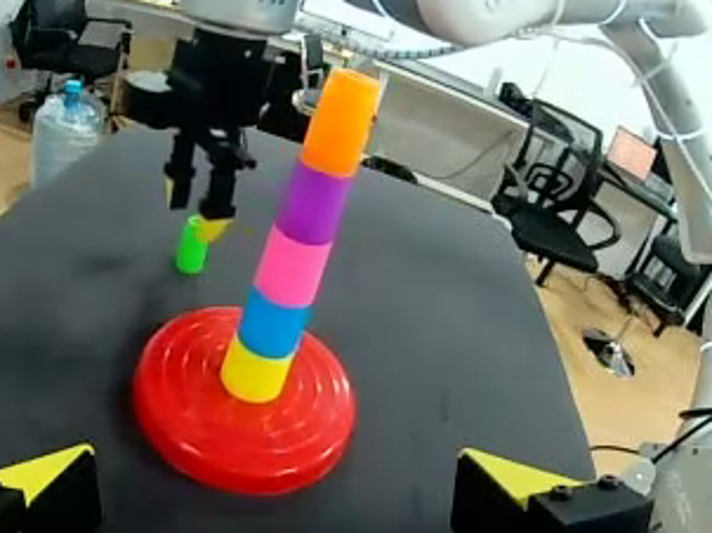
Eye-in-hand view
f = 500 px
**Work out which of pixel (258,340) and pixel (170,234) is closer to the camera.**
Pixel (258,340)

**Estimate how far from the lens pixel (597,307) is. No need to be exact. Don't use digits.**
Two hundred seventy-nine centimetres

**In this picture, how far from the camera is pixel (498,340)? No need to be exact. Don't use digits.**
Fifty-nine centimetres

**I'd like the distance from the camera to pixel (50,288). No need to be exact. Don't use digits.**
Thirty-nine centimetres

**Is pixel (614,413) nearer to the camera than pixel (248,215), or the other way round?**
Pixel (248,215)

